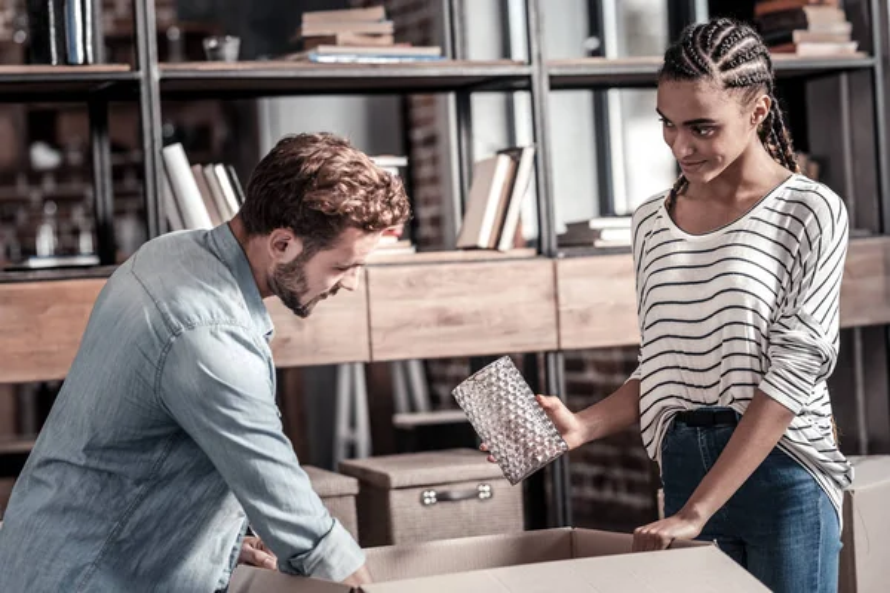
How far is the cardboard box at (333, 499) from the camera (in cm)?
326.6
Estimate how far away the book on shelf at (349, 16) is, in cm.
346.3
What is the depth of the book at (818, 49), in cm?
372.5
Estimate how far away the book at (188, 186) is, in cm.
324.8
